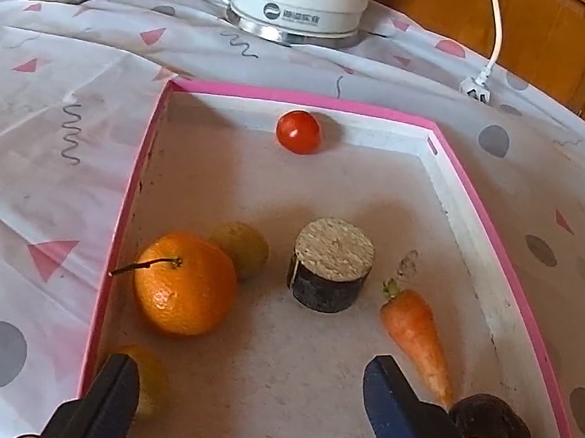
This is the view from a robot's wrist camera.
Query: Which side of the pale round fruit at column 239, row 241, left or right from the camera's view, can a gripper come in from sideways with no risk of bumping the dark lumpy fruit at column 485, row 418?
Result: left
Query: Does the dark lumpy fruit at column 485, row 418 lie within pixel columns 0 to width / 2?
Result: no
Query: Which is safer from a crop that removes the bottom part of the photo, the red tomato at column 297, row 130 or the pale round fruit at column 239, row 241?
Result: the red tomato
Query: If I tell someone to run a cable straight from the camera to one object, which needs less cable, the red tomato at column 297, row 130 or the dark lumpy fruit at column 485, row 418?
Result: the dark lumpy fruit
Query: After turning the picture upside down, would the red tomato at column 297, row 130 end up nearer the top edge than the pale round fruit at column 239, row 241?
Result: no
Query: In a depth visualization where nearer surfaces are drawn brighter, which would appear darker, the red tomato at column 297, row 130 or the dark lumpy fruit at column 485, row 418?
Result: the red tomato
